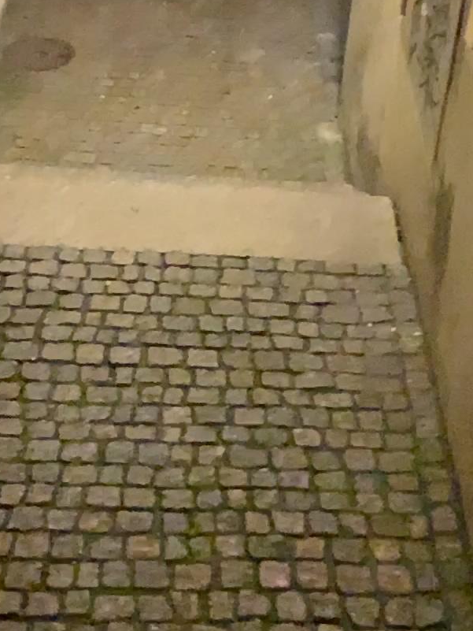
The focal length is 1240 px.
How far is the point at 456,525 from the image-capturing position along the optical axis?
7.71 ft

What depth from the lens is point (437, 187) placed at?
9.04 feet

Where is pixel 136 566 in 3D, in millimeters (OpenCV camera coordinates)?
(-175, 440, 2261)

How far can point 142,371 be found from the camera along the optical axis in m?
2.71

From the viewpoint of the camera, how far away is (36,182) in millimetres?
3349

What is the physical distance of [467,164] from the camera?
245 centimetres

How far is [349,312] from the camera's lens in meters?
2.93

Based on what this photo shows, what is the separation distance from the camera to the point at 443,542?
7.69ft

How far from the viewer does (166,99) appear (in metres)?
4.85

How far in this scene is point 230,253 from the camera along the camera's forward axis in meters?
3.12
